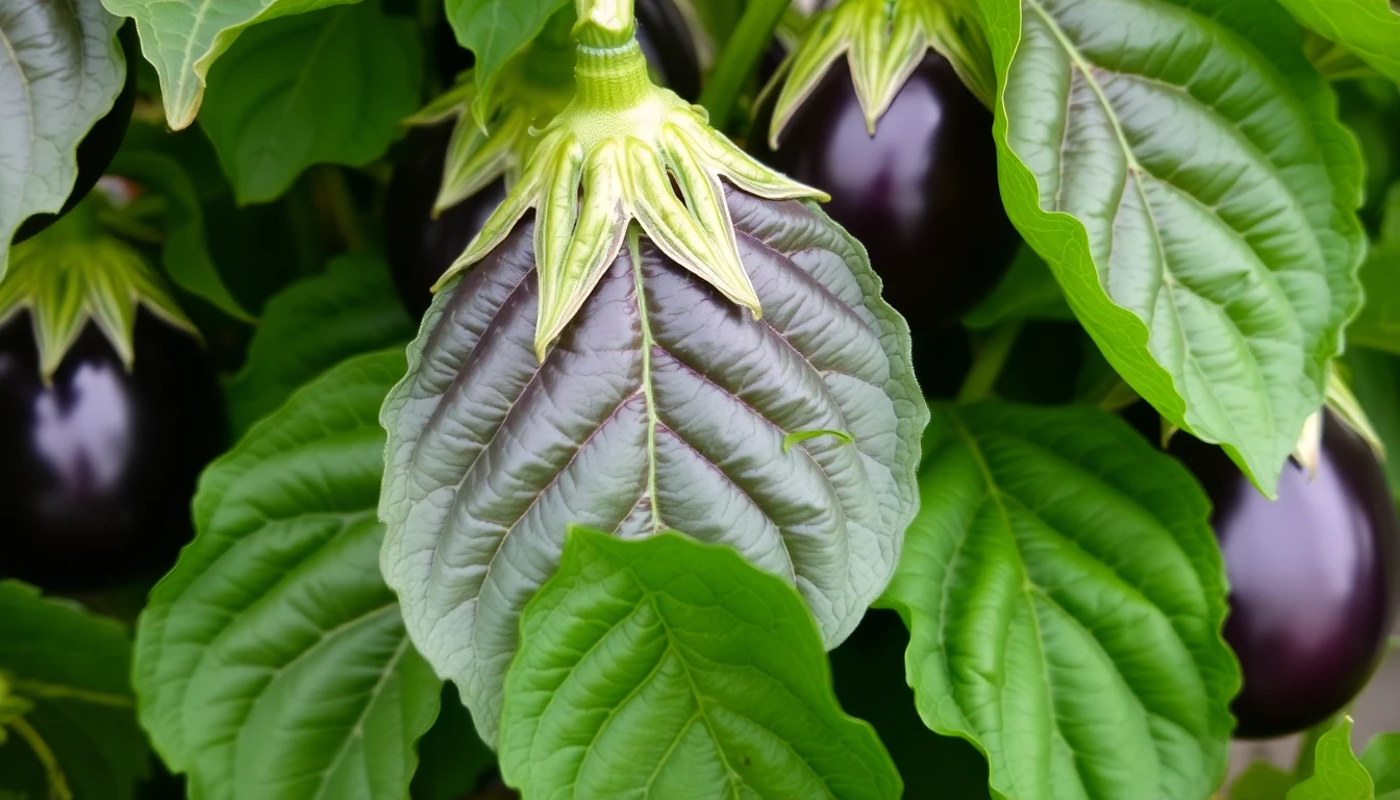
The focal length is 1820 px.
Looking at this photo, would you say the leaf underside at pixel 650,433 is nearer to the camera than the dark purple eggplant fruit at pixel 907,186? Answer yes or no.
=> Yes
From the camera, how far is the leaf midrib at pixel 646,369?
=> Approximately 19.4 inches
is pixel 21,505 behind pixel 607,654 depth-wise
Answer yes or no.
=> Yes
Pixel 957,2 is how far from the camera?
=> Approximately 23.0 inches
